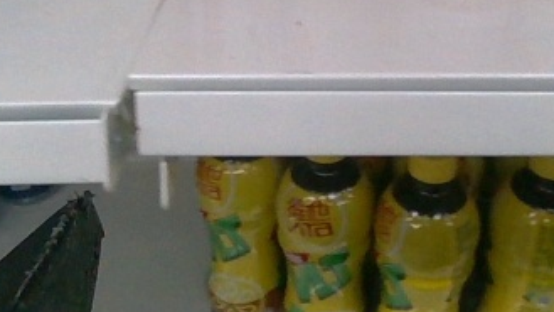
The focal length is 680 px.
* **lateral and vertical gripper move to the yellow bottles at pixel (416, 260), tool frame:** right 0.058 m, down 0.244 m
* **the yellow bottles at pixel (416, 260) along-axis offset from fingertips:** 0.227 m
